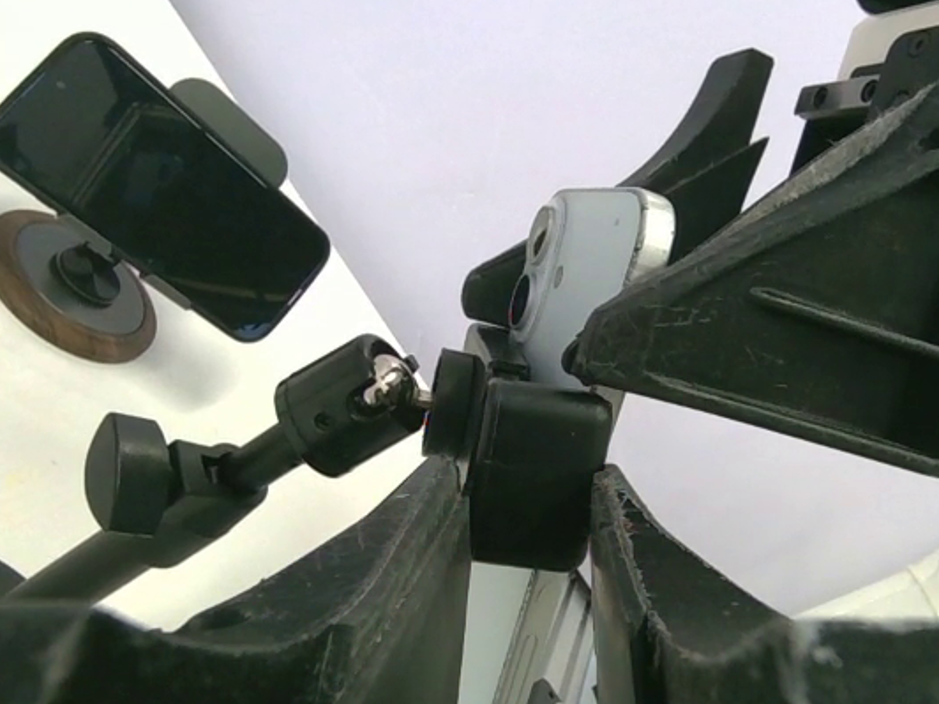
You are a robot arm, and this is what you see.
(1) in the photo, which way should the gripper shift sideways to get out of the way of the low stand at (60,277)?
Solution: right
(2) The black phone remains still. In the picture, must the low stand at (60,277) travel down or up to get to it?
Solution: up
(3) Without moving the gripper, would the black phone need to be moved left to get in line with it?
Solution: no
